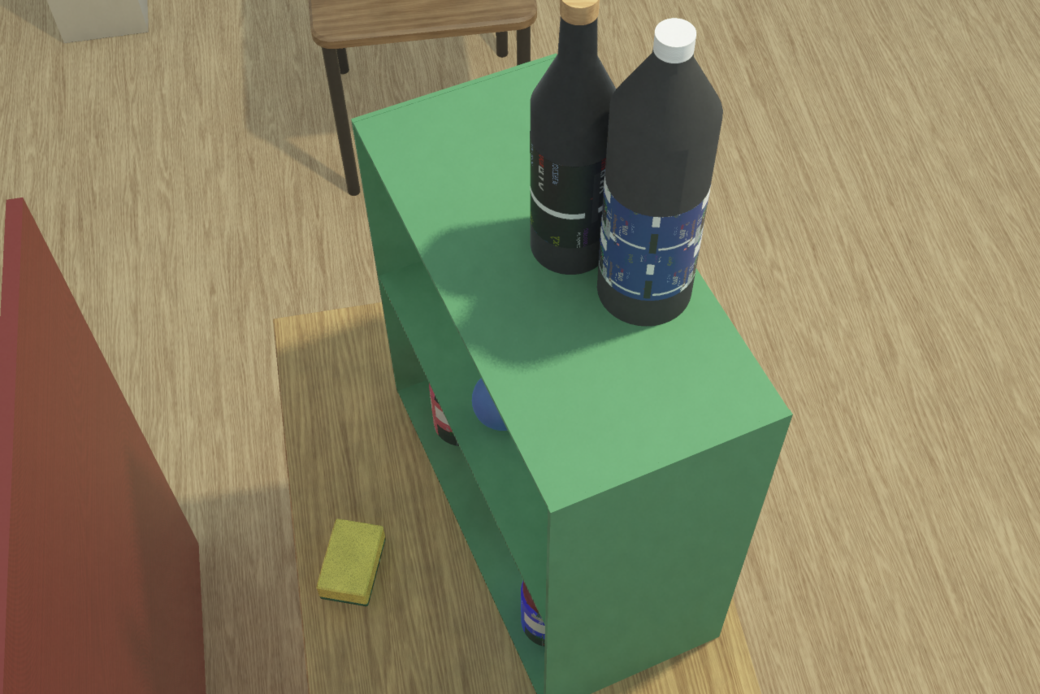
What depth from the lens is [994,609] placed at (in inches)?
89.25

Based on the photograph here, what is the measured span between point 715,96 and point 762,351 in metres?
1.644

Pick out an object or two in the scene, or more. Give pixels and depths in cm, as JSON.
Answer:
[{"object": "sponge", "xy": [351, 562], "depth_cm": 156.4}]

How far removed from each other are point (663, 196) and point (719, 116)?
76mm

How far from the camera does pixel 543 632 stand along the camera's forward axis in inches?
58.67

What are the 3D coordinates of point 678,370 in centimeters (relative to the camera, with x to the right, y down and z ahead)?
(14.1, 2.1, 113.4)

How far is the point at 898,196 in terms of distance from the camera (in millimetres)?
2799

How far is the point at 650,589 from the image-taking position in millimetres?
1307

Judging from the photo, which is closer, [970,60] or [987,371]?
[987,371]

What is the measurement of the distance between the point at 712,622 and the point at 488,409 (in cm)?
38.6

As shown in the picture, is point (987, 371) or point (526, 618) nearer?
point (526, 618)

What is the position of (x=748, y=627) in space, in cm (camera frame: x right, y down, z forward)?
(40.3, 49.5, 225.2)

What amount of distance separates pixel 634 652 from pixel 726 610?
0.119m

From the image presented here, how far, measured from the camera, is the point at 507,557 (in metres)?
1.598

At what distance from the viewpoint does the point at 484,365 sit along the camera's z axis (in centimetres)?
113.9

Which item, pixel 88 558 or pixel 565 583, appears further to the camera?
pixel 88 558

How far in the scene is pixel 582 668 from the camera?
4.648ft

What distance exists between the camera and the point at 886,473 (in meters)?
2.420
